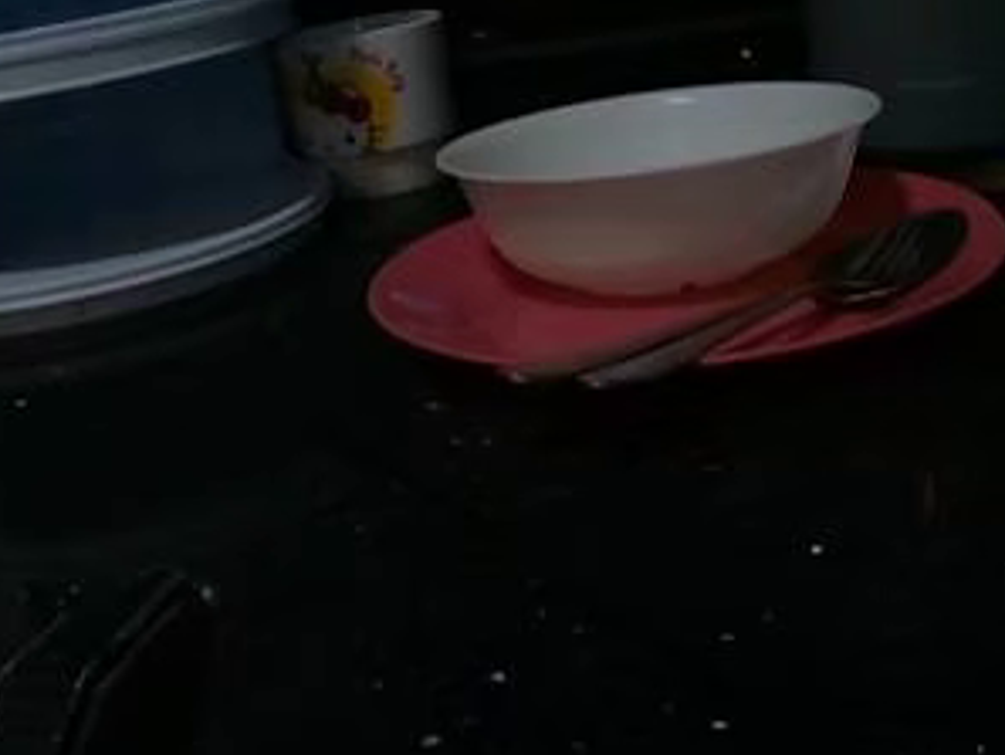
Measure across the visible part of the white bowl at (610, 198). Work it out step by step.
Physical size ~ 12.4 cm
Opposite edges: (477, 213), (847, 172)
Size in the image = sqrt((847 - 477)**2 + (213 - 172)**2) = 372 px
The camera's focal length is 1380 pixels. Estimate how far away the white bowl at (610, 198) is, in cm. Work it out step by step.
Depth = focal length * physical size / size in the image = 1380 * 12.4 / 372 = 46.0 cm
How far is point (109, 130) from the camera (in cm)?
57.6
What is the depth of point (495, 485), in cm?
36.1
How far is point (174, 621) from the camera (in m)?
0.096
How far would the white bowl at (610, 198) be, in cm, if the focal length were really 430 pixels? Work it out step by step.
Depth = focal length * physical size / size in the image = 430 * 12.4 / 372 = 14.3 cm
